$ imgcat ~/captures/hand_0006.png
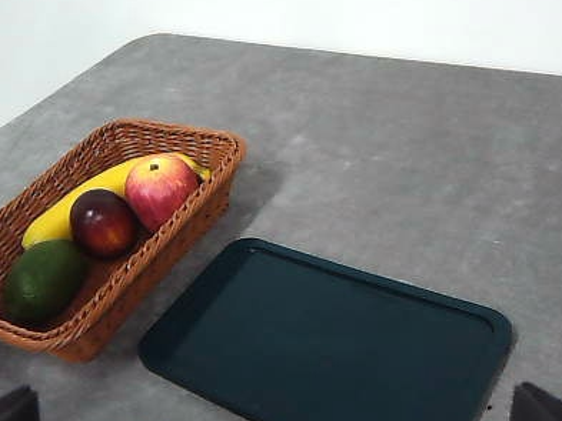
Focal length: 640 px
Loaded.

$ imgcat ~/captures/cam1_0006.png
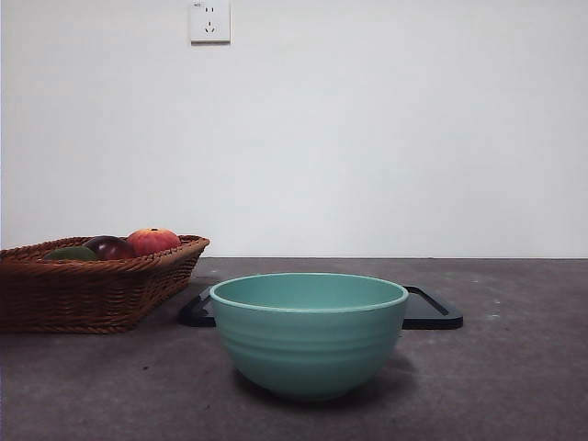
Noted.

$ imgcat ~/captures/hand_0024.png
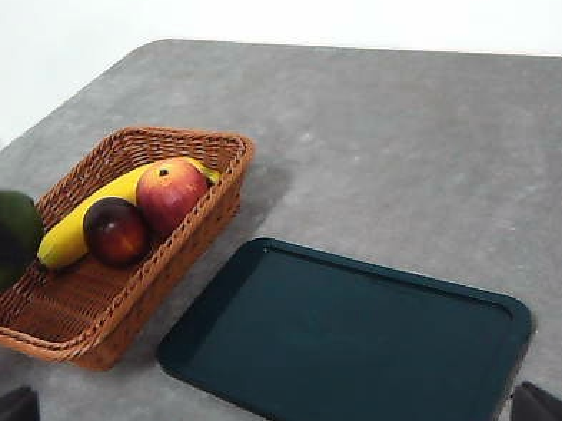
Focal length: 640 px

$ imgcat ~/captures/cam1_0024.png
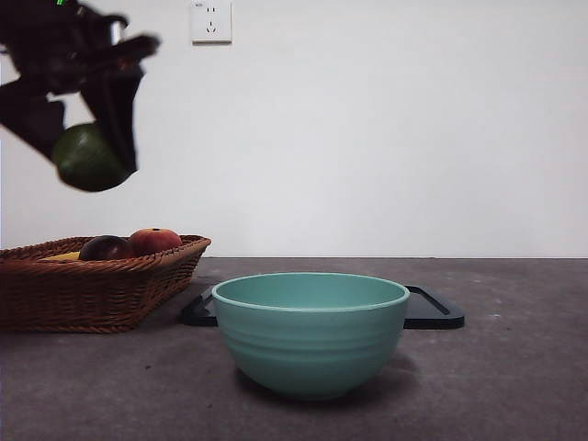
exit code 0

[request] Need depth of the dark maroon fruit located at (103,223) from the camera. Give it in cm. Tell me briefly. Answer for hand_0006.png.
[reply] That's 58.3 centimeters.
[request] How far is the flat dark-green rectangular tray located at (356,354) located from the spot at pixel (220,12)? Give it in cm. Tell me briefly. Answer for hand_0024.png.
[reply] Approximately 63.6 centimeters.
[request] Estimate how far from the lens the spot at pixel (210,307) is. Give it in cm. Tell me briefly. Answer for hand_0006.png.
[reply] The spot at pixel (210,307) sits about 55.1 centimeters away.
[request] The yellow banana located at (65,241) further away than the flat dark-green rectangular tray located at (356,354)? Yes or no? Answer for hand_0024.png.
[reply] Yes
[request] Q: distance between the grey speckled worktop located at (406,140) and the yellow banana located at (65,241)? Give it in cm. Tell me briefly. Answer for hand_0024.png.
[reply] Straight line: 36.1 centimeters.
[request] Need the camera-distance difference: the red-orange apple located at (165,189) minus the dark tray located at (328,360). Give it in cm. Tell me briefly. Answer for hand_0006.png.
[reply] About 10.6 centimeters further away.
